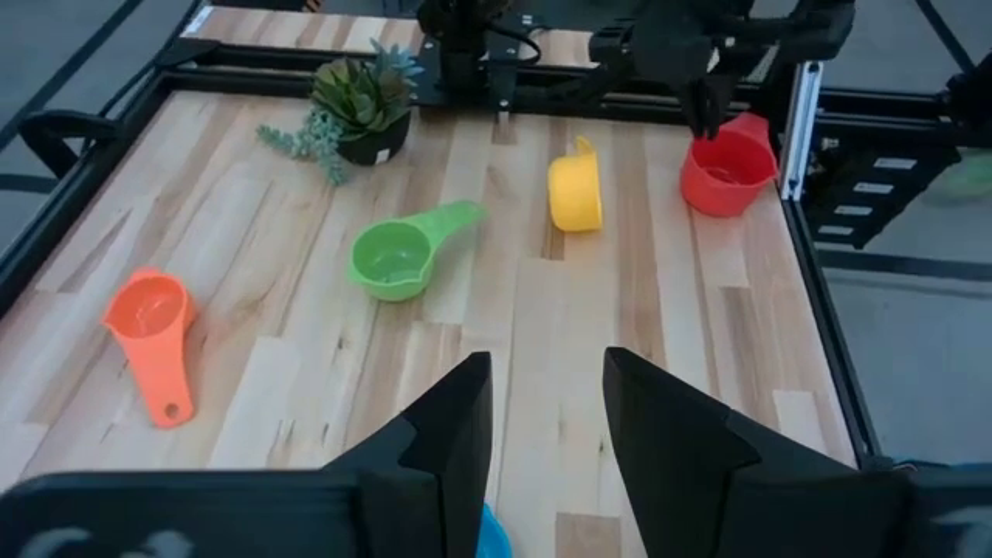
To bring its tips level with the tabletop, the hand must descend 29.4 cm.
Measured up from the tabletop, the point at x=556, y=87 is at 2.2 cm.
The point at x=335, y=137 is 5.9 cm above the tabletop.
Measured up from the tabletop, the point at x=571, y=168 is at 6.6 cm.
